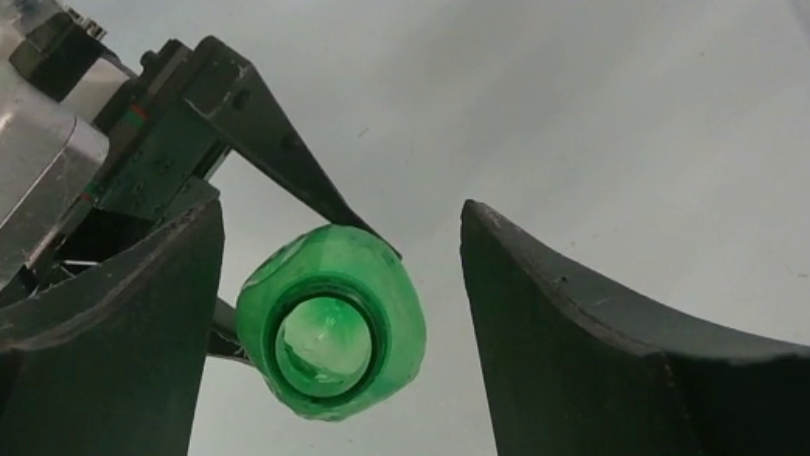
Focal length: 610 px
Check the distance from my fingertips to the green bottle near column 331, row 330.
approximately 2.9 centimeters

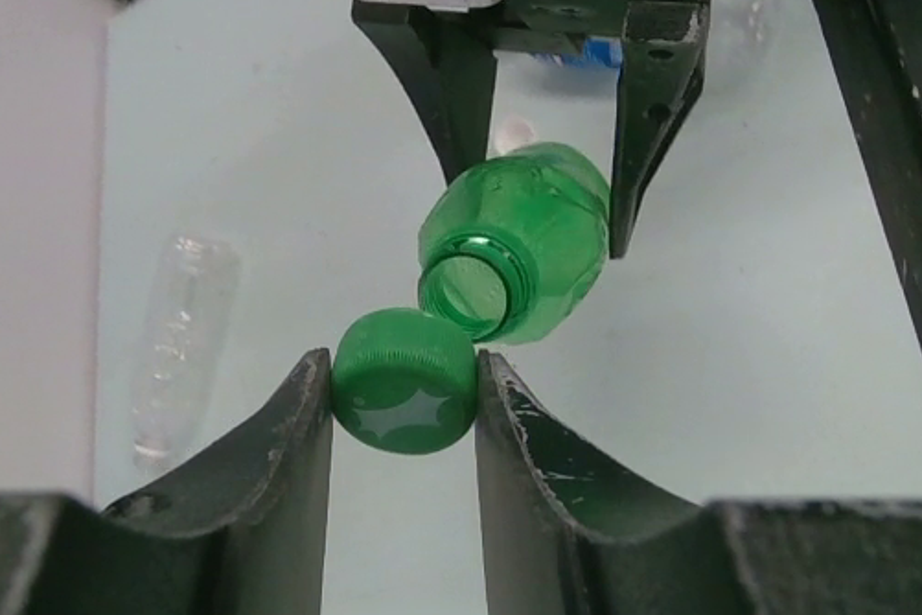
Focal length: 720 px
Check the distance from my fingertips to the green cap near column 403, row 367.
approximately 1.6 centimeters

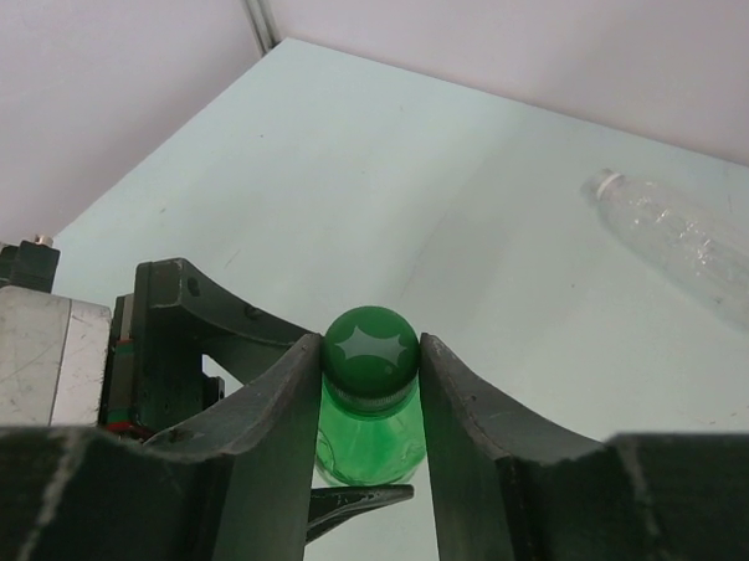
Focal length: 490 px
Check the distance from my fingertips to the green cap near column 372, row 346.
approximately 0.8 centimeters

